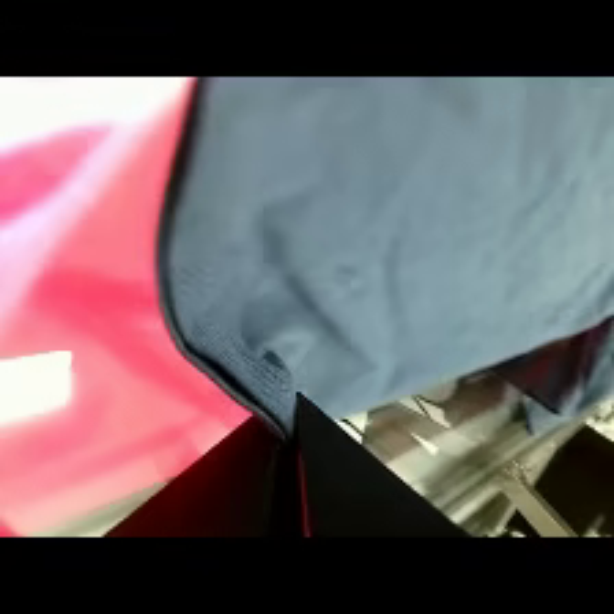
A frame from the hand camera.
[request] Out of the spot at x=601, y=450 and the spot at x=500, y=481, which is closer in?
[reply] spot at x=500, y=481
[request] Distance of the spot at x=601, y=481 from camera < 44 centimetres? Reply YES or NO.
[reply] NO
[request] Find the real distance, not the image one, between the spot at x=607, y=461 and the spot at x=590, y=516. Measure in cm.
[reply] 5.6
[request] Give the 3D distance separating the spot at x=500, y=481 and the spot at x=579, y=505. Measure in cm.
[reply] 16.0
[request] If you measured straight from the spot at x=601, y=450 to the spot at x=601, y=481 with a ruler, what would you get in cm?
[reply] 3.2
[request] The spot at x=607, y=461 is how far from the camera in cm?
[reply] 65.4
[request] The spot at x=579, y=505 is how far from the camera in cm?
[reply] 65.4
